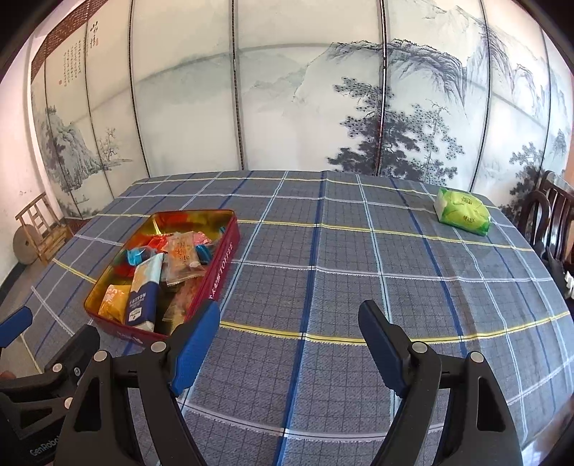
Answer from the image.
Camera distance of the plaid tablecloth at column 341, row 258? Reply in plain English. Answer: Depth: 330 millimeters.
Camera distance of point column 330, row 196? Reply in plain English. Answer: Depth: 494 millimeters.
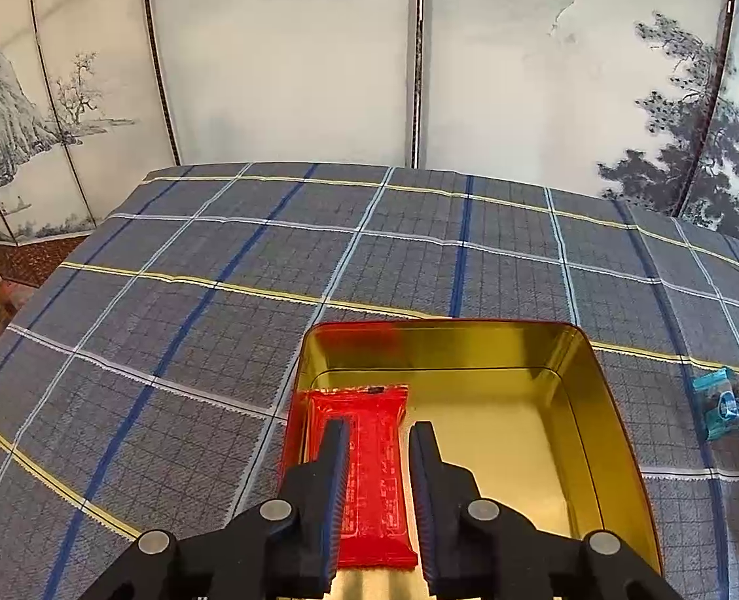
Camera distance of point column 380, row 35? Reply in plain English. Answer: Depth: 536 millimeters.
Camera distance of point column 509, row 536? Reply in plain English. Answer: Depth: 64 millimeters.
